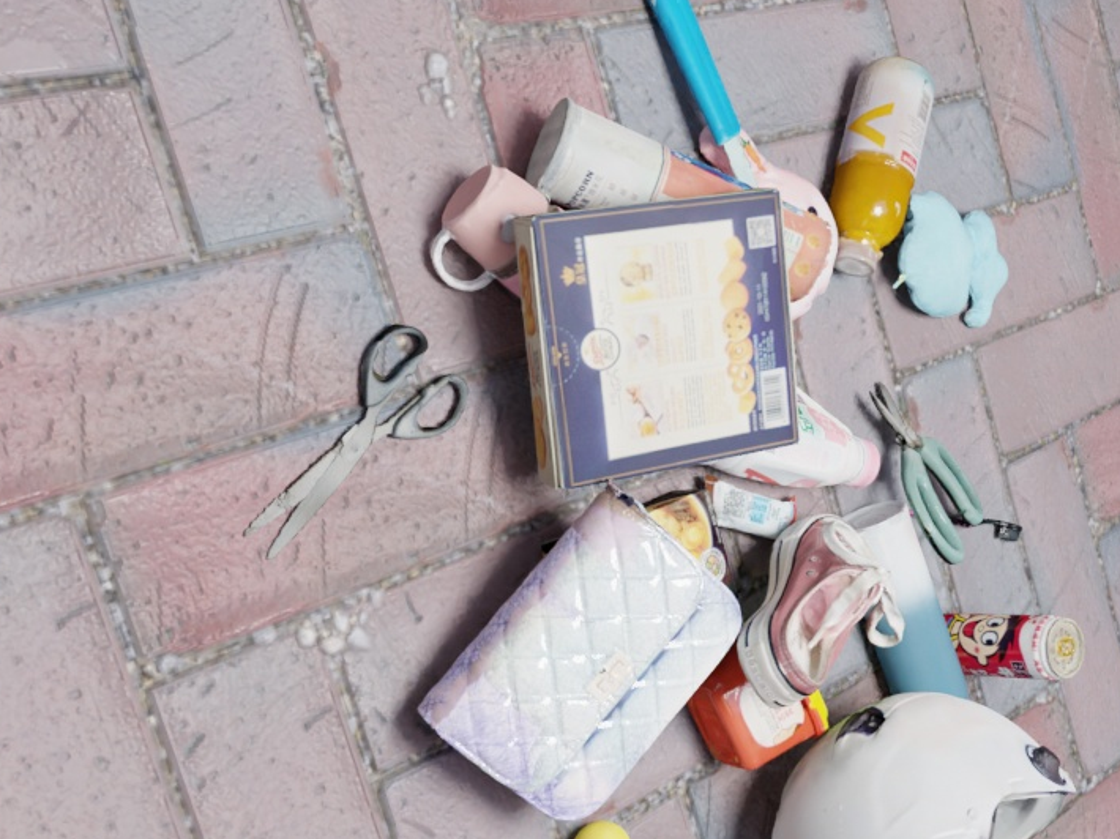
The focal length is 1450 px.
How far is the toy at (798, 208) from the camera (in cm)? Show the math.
Edges: (703, 131), (805, 313)
Actual size ≈ 16.3 cm
Size in pixels = √((805 − 703)² + (313 − 131)²) = 209 px
Distance = focal length × actual size ÷ size in pixels = 1450 × 16.3 ÷ 209 = 113.1 cm
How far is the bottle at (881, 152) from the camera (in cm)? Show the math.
Edges: (904, 57), (850, 275)
Actual size ≈ 18.8 cm
Size in pixels = √((904 − 850)² + (275 − 57)²) = 225 px
Distance = focal length × actual size ÷ size in pixels = 1450 × 18.8 ÷ 225 = 121.2 cm
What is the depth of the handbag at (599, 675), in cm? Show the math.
Edges: (685, 548), (491, 778)
Actual size ≈ 19.6 cm
Size in pixels = √((685 − 491)² + (778 − 548)²) = 301 px
Distance = focal length × actual size ÷ size in pixels = 1450 × 19.6 ÷ 301 = 94.4 cm
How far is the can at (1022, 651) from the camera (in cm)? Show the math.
Edges: (953, 644), (1084, 649)
Actual size ≈ 11.1 cm
Size in pixels = √((1084 − 953)² + (649 − 644)²) = 131 px
Distance = focal length × actual size ÷ size in pixels = 1450 × 11.1 ÷ 131 = 122.9 cm
